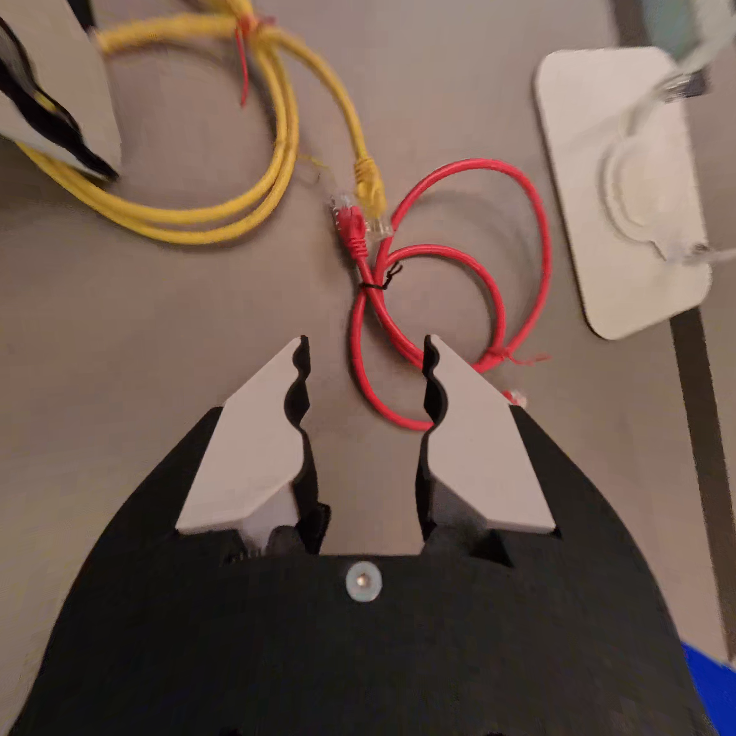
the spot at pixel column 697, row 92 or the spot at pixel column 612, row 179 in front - The spot at pixel column 612, row 179.
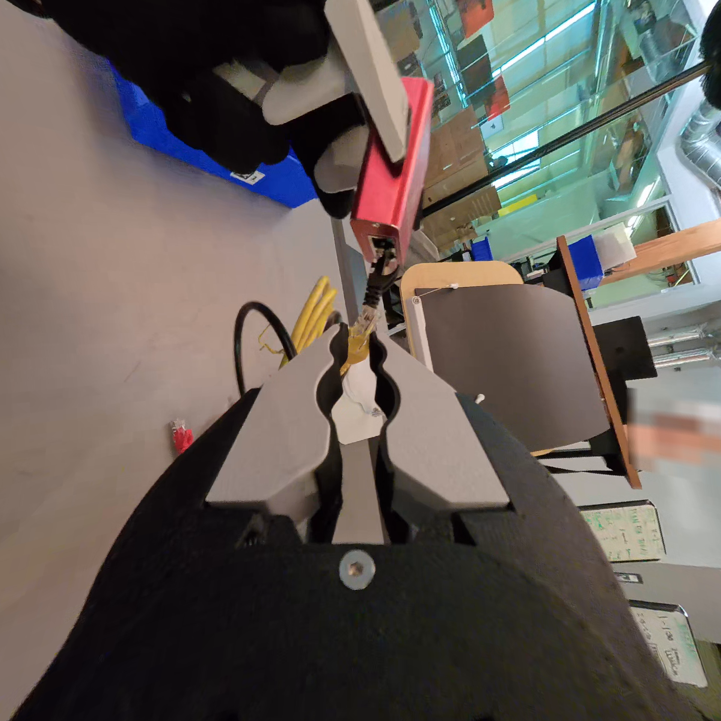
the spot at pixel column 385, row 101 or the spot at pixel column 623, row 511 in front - The spot at pixel column 385, row 101.
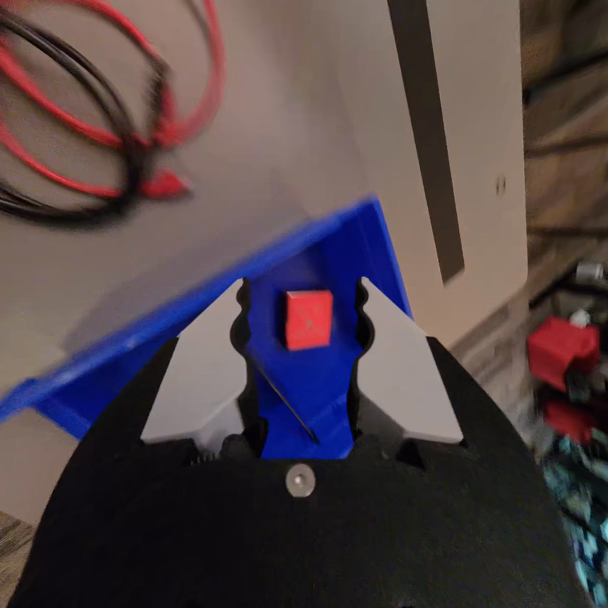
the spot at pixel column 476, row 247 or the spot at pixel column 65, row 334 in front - The spot at pixel column 65, row 334.
